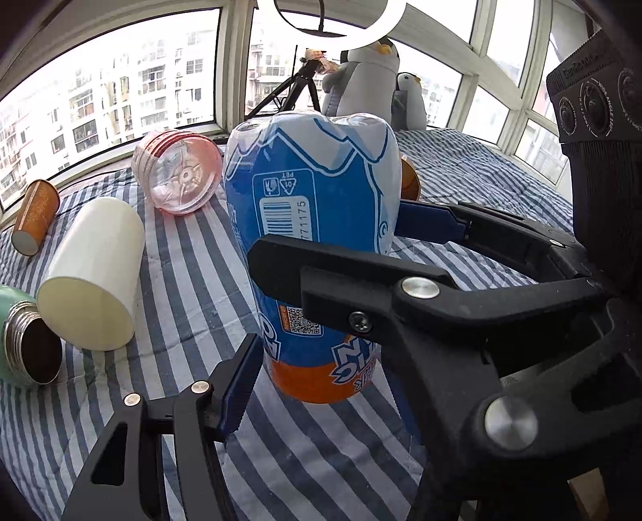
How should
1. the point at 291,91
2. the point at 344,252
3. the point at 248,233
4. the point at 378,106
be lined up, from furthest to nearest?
the point at 378,106 > the point at 291,91 > the point at 248,233 > the point at 344,252

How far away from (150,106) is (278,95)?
11.54 inches

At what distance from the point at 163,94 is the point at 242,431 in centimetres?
61.2

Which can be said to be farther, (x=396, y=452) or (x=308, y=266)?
(x=396, y=452)

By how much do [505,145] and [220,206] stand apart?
1808 millimetres

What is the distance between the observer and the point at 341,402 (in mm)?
131

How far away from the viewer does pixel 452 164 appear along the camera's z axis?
0.486 meters

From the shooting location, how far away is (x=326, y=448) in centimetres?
11.0

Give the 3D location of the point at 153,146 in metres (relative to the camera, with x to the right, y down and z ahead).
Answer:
(-0.167, -0.126, 0.178)

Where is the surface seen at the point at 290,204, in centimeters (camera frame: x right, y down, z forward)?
(-1.0, -2.1, 7.4)

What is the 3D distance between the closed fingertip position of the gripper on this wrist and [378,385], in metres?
0.051

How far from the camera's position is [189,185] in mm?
214

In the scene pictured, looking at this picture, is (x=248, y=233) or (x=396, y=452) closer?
(x=248, y=233)

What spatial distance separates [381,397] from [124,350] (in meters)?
0.176

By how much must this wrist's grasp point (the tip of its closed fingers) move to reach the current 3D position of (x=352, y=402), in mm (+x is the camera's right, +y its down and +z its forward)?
(18, 42, 1)

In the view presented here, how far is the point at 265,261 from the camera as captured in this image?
0.071 m

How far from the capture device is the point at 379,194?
0.076 meters

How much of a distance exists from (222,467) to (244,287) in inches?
4.98

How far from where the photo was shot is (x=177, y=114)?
1.323 feet

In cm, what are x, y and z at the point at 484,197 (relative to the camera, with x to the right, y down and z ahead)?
(30.9, -14.4, 38.0)

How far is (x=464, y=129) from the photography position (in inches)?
36.76

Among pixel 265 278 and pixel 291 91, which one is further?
pixel 291 91

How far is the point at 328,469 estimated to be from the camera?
0.101 m

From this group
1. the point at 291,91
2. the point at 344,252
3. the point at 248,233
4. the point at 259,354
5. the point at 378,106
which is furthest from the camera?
the point at 378,106

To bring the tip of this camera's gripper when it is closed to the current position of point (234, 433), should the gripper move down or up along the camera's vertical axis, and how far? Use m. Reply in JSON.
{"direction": "down", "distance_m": 0.053}

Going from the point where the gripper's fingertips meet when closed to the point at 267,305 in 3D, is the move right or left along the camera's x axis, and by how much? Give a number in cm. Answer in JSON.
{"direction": "left", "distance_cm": 2.1}

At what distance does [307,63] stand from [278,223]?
48.7 cm
